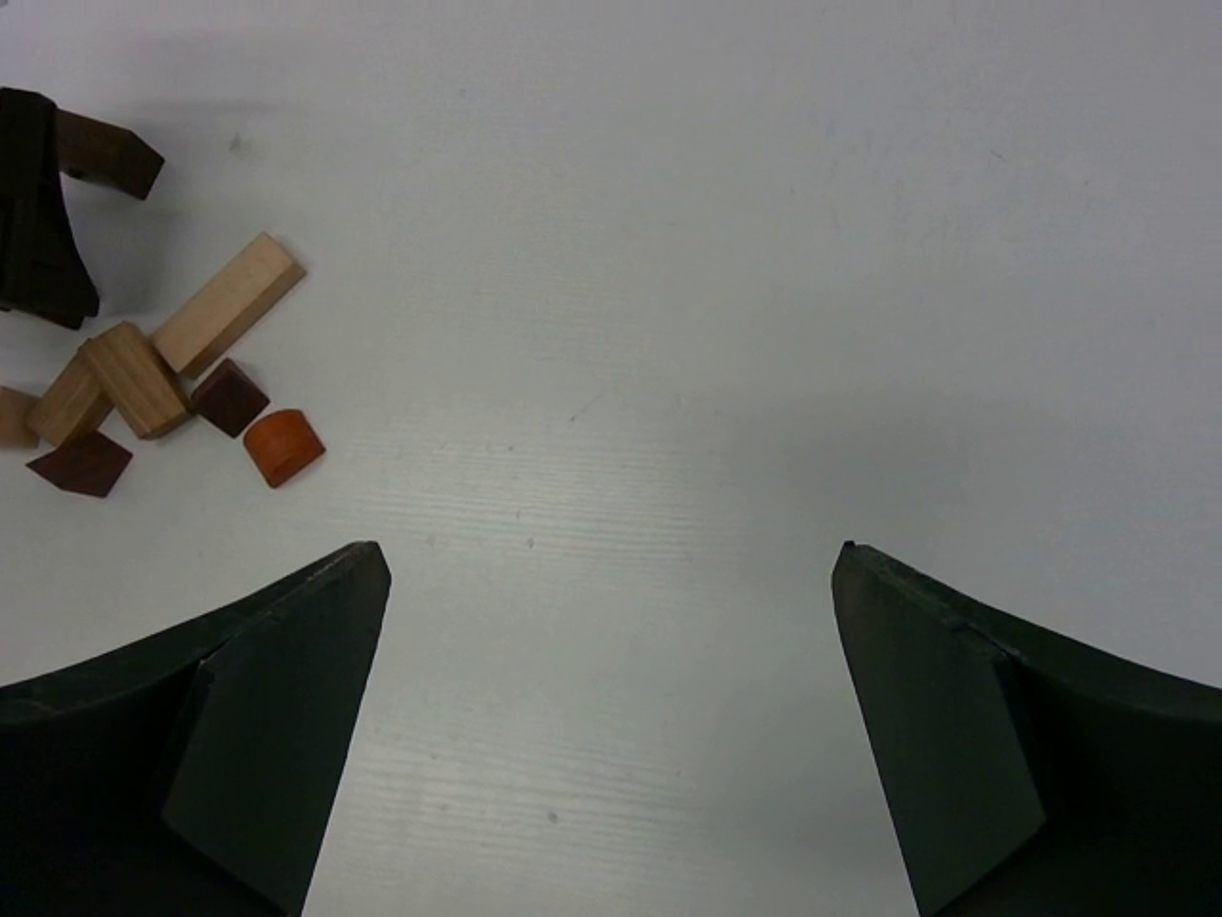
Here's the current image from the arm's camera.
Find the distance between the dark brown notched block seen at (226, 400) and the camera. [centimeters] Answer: Approx. 40.7 cm
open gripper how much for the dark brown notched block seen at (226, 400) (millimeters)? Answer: Approx. 32 mm
